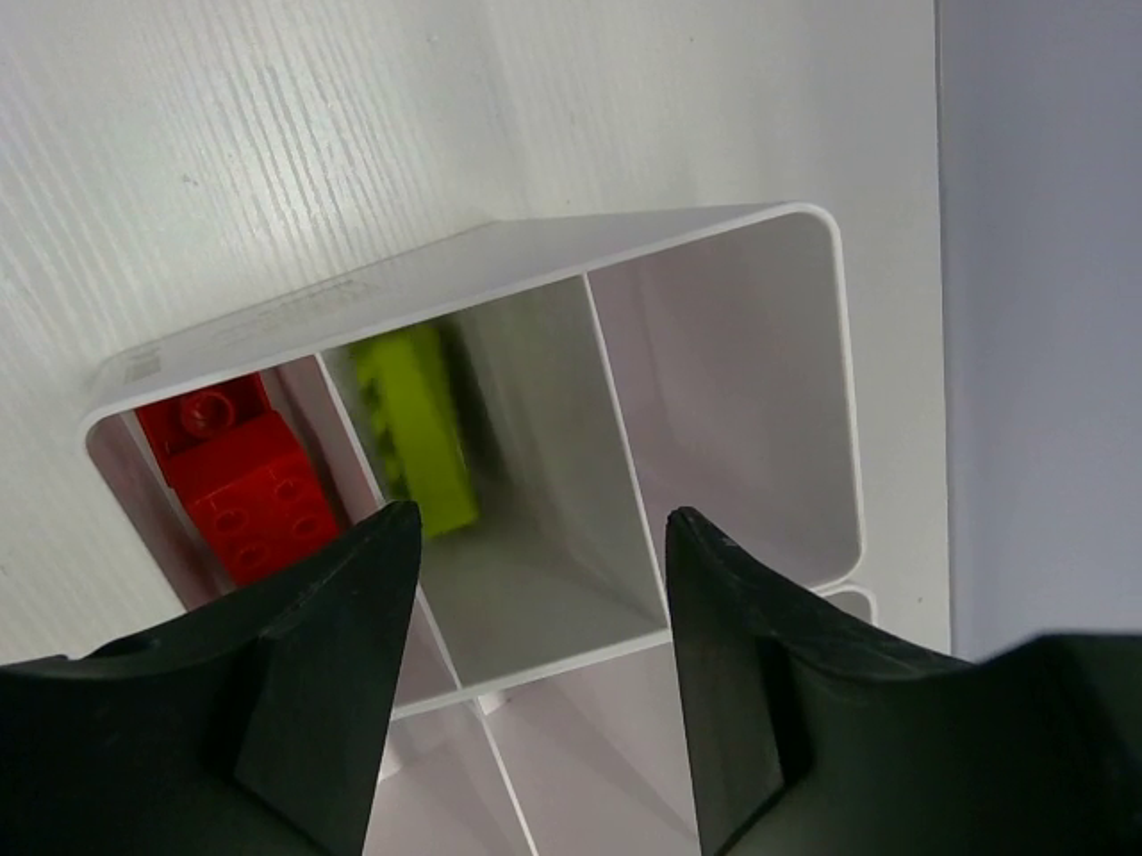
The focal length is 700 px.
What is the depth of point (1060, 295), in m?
0.375
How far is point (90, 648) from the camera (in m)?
0.209
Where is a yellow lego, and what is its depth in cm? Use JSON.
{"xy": [402, 375], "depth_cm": 20.0}
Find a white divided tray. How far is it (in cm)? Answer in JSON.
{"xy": [655, 357], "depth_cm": 20.7}
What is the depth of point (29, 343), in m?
0.184
